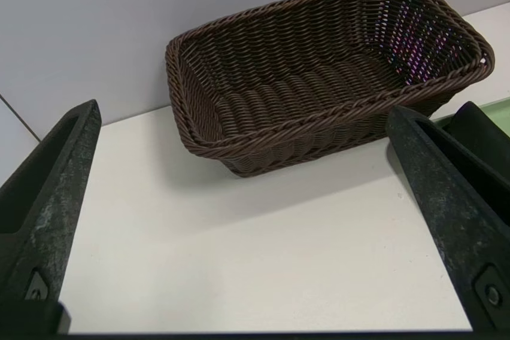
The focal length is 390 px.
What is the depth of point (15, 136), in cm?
50.9
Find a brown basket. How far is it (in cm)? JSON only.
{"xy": [324, 70], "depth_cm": 50.6}
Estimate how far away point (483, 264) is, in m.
0.08
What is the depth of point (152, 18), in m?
0.46
